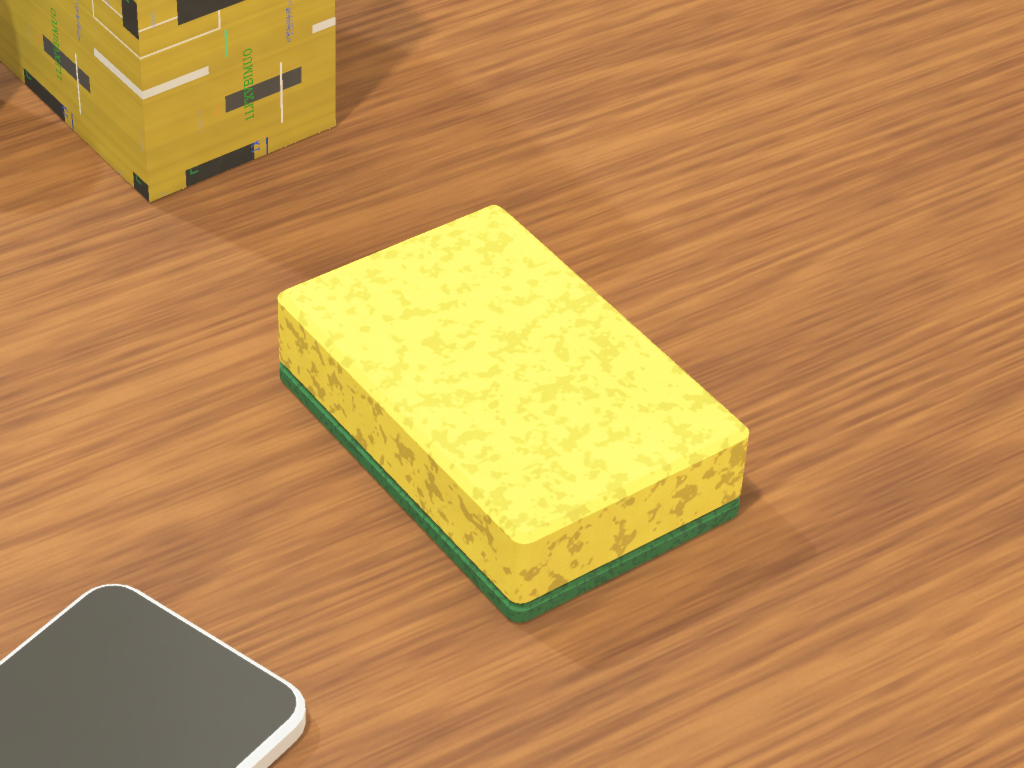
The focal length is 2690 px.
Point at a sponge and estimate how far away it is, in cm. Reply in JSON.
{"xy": [510, 410], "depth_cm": 68.5}
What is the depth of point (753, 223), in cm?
79.7
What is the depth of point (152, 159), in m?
0.782
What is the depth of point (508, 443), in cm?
67.6
